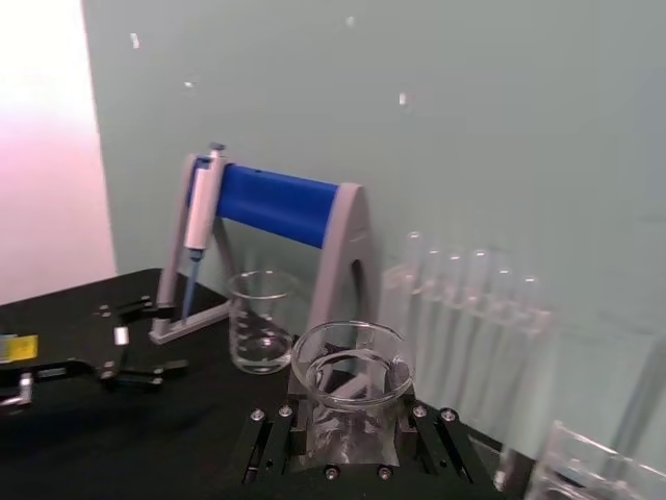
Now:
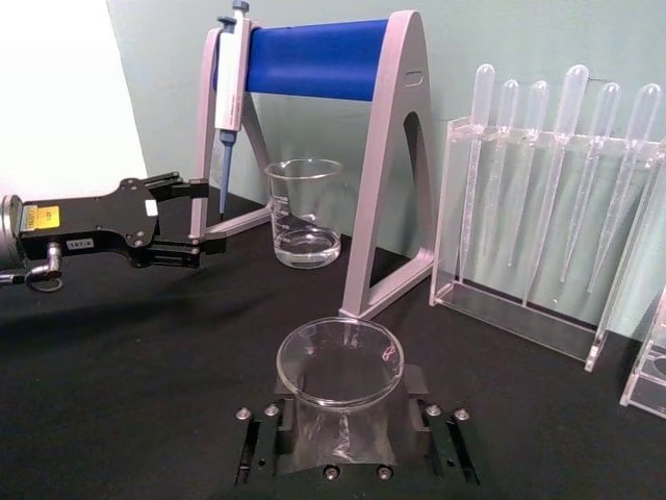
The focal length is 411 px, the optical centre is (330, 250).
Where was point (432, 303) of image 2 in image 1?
hidden
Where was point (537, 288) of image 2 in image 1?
[460, 408]
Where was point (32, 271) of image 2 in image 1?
[3, 403]
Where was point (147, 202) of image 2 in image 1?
[117, 330]
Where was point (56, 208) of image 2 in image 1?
[34, 338]
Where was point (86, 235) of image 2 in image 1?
[59, 366]
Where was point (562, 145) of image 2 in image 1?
[473, 304]
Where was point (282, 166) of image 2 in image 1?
[245, 275]
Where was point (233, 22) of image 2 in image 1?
[209, 160]
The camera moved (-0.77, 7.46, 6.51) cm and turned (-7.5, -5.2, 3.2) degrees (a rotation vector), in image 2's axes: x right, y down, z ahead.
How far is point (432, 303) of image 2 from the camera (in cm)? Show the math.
Match in image 1: hidden, so can't triangulate
Estimated depth ≈ 42.8 cm
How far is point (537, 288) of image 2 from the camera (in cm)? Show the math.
Match in image 1: (460, 408)
Lens distortion: small
Corrected for the turn = (460, 408) rotated by (7.5, 5.2, -3.2) degrees = (503, 345)
Shift in y = 345 - 288 = 57 px
Pixels from centre = 345 - 250 = 95 px
Depth = (focal length × move down - pixels from centre × move ahead) / shift = (411 × 7.46 - 95 × 6.51) / 57 = (3066.06 - 618.45) / 57 = 2447.61 / 57 = 42.9 cm
